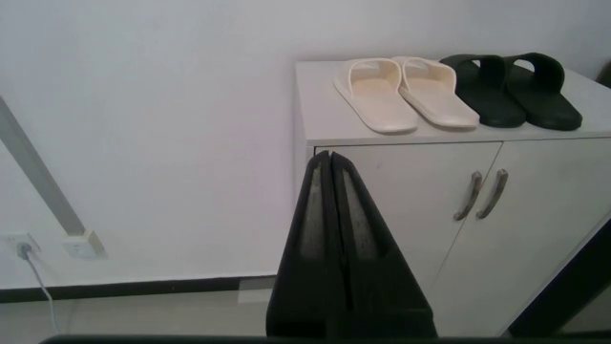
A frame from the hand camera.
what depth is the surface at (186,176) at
approximately 26.2 inches
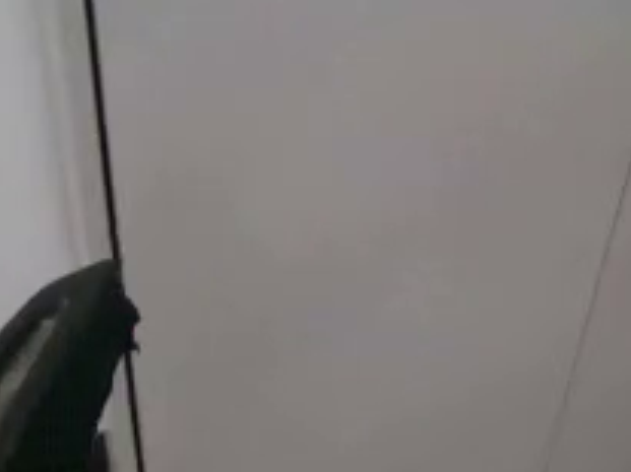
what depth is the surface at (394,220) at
approximately 16.1 inches
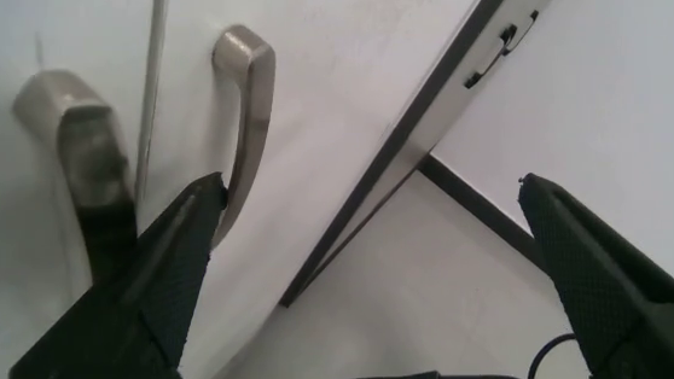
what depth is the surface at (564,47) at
approximately 34.0 inches
